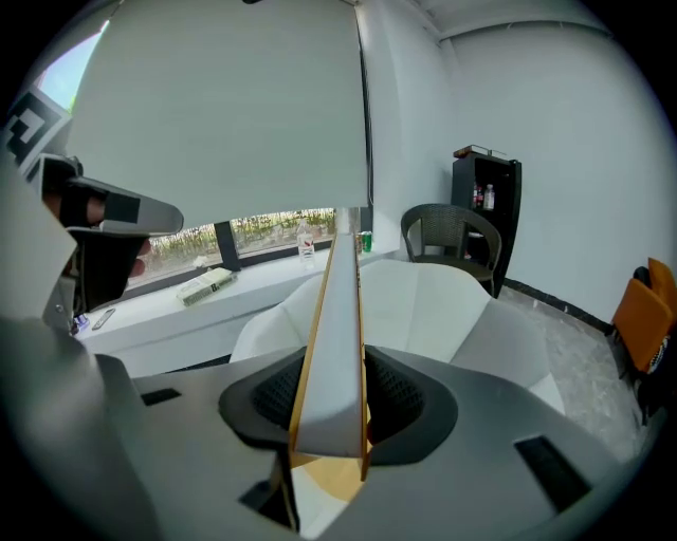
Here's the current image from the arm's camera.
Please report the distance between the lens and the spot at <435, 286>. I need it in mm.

478

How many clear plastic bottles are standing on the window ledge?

One.

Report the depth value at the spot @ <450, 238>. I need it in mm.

873

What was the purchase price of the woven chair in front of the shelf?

The photo cannot show that.

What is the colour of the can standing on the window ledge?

Green.

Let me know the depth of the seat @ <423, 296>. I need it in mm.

483

